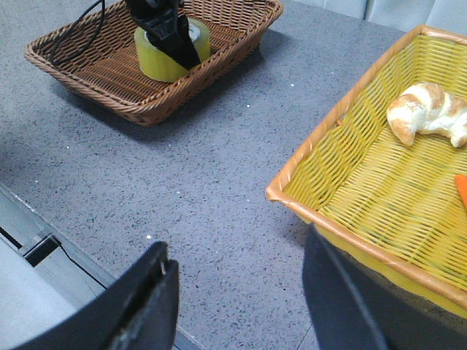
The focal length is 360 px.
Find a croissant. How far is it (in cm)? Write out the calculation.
Location: (424, 109)
Opposite edges: (426, 133), (428, 82)
Apparent span = sqrt((428 - 426)^2 + (133 - 82)^2) = 51 px
Actual span: about 6.1 cm
Distance from the camera = focal length * actual span / apparent span = 360 * 6.1 / 51 = 43.1 cm
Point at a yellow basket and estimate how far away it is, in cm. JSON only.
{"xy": [381, 198], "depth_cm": 38.4}
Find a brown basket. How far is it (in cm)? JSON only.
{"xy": [106, 76], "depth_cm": 54.7}
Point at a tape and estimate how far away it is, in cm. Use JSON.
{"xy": [157, 65], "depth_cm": 50.9}
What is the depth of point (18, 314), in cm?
100.7
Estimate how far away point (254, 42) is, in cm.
56.1
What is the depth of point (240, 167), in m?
0.434
